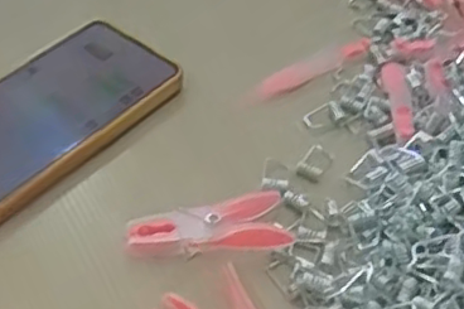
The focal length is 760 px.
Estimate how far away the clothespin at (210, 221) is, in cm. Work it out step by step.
Endpoints: (126, 244), (286, 229)
True span: about 7.8 cm
Span in the image = sqrt((286 - 126)^2 + (244 - 229)^2) = 161 px
Depth = focal length * true span / span in the image = 760 * 7.8 / 161 = 36.8 cm
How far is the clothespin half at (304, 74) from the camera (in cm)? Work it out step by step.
Endpoints: (252, 97), (368, 39)
True span: about 7.8 cm
Span in the image = sqrt((368 - 252)^2 + (97 - 39)^2) = 130 px
Depth = focal length * true span / span in the image = 760 * 7.8 / 130 = 45.6 cm
